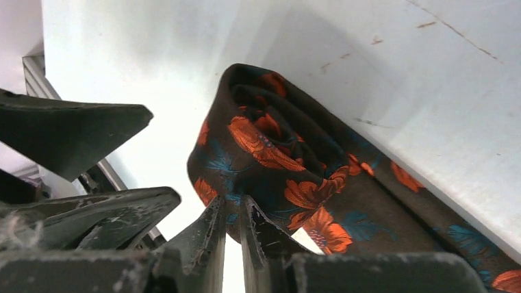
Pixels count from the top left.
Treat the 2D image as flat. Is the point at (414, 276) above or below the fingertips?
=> The point at (414, 276) appears below the fingertips in the 2D image.
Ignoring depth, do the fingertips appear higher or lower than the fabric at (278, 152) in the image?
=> The fingertips are lower in the image.
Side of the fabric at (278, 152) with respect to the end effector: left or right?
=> I'm going with right.
